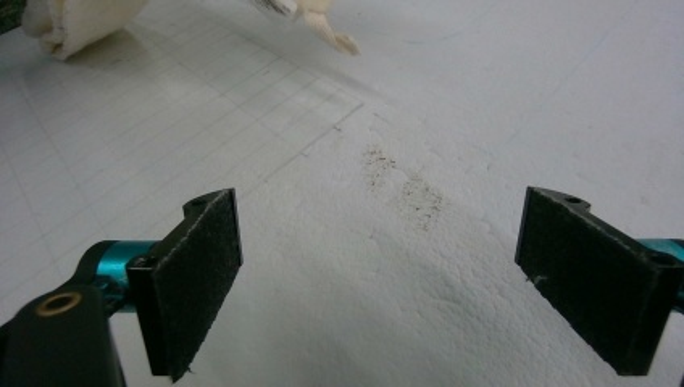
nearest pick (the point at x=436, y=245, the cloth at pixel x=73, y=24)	The point at x=436, y=245.
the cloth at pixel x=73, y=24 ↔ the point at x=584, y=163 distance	32 cm.
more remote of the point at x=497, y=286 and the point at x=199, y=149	The point at x=199, y=149.
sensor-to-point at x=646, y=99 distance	17 cm.
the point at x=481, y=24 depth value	23 cm.
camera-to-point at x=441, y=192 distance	16 cm.
